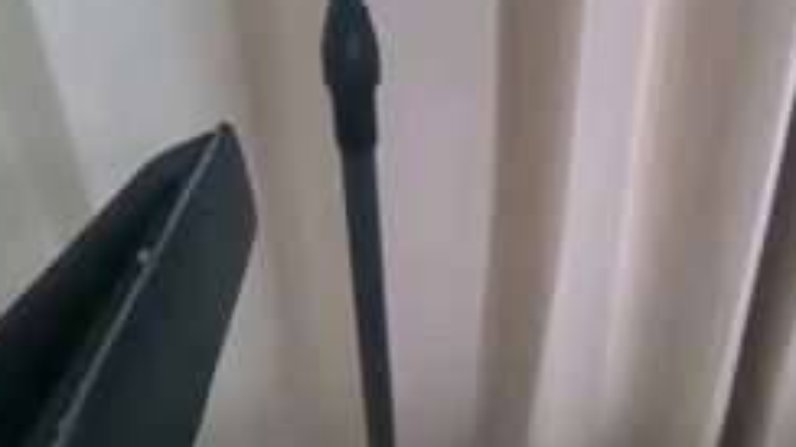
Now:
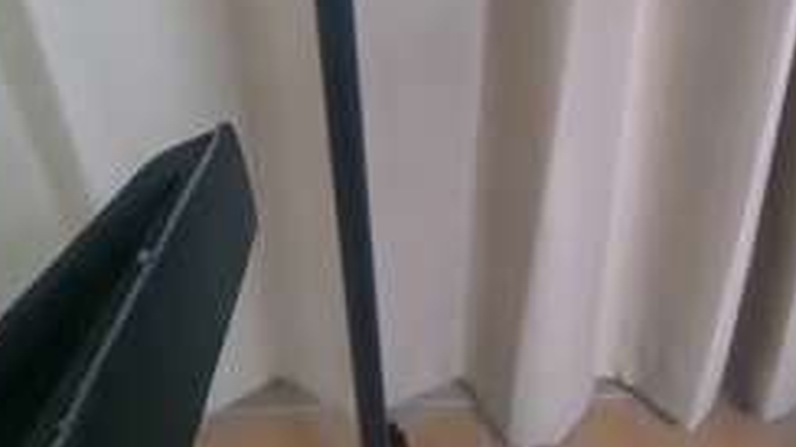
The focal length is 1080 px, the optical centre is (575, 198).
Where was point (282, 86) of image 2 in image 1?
[312, 266]
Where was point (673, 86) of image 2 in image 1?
[657, 262]
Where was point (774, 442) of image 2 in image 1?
out of view
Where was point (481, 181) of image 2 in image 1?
[487, 339]
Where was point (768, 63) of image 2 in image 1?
[738, 256]
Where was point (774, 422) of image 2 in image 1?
out of view
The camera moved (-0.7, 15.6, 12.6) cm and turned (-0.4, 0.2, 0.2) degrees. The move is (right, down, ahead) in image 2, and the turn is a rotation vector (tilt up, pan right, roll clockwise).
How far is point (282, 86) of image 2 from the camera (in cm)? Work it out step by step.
Match in image 1: (312, 266)
Lens distortion: small
With the camera's turn undone = (312, 266) rotated by (0.4, -0.2, -0.2) degrees = (308, 259)
Shift in y = 259 - 86 = 173 px
Pixels from centre = 259 - 198 = 61 px
Depth = (focal length * move down - pixels from centre * move ahead) / shift = (1080 * 15.6 - 61 * 12.6) / 173 = (16848 - 768.6) / 173 = 16079.4 / 173 = 92.9 cm
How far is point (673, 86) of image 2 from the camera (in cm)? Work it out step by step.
Match in image 1: (657, 262)
Lens distortion: small
With the camera's turn undone = (657, 262) rotated by (0.4, -0.2, -0.2) degrees = (653, 254)
Shift in y = 254 - 86 = 168 px
Pixels from centre = 254 - 198 = 56 px
Depth = (focal length * move down - pixels from centre * move ahead) / shift = (1080 * 15.6 - 56 * 12.6) / 168 = (16848 - 705.6) / 168 = 16142.4 / 168 = 96.1 cm
